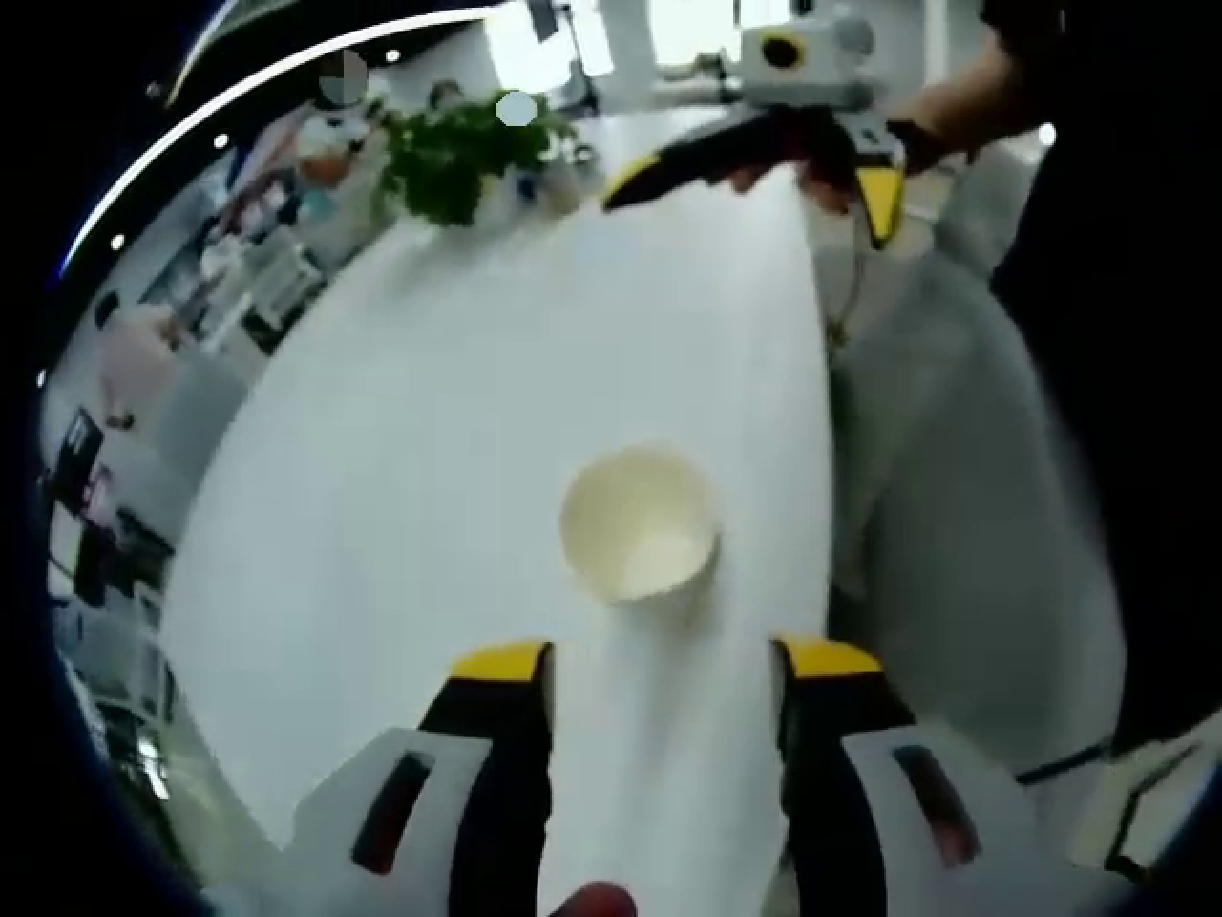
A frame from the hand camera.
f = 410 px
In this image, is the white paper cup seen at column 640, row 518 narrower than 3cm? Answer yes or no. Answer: No.
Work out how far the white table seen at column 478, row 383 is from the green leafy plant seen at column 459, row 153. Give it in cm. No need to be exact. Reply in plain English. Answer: ~42cm
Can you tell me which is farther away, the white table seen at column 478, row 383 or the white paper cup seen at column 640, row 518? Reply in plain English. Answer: I'd go with the white table.
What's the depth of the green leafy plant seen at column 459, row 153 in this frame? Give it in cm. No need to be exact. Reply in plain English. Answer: Looks like 44cm.
